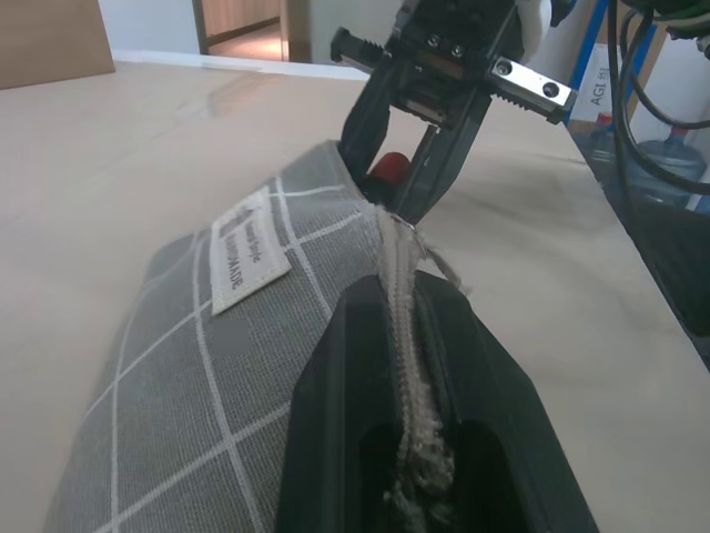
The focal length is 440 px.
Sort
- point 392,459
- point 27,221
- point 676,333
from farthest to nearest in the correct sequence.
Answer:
point 27,221
point 676,333
point 392,459

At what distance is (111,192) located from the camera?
289 millimetres

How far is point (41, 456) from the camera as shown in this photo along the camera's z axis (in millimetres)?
132

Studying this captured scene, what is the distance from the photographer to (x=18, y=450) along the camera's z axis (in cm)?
13.5

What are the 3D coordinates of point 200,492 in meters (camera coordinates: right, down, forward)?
(-0.032, 0.046, 0.088)

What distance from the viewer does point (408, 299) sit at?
78 mm

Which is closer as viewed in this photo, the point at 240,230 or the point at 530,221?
the point at 240,230

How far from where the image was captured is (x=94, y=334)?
0.587 ft

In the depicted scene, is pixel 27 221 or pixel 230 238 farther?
pixel 27 221

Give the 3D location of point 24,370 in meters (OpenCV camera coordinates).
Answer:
(-0.124, 0.039, 0.163)

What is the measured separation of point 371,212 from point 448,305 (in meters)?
0.05

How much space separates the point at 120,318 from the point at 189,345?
0.276 feet

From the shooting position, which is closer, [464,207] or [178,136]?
[464,207]

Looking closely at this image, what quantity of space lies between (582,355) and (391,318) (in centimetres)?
14.5

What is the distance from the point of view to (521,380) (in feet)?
0.21

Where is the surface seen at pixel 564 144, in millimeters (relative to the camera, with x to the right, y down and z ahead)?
(192, -112, 400)

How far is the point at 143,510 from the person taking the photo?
0.304 ft

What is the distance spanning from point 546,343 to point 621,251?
0.342 ft

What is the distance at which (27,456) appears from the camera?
0.435 ft

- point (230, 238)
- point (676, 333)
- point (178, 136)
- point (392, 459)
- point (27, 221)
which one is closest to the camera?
point (392, 459)

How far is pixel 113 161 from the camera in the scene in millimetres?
331

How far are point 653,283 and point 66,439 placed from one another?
0.877 feet

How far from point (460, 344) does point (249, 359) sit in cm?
5.7
